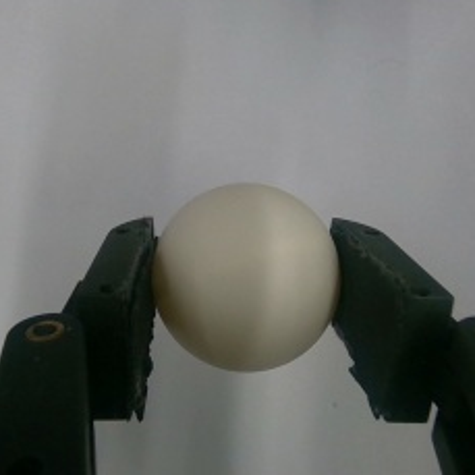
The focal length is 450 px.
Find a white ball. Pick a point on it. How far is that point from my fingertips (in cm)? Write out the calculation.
Where the fingertips would meet: at (241, 256), depth ~ 11.4 cm
White ball: at (243, 283), depth ~ 7.6 cm
Ahead = object depth - fingertip depth = 7.6 - 11.4 = -3.8 cm
Right of the fingertips ~ -0.3 cm
Down from the fingertips ~ 0.2 cm
Distance = sqrt(ahead**2 + right**2 + down**2) = sqrt((-3.8)**2 + (-0.3)**2 + 0.2**2) = 3.8 cm
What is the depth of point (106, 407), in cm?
7.3
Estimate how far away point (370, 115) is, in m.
0.201
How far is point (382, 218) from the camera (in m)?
0.193
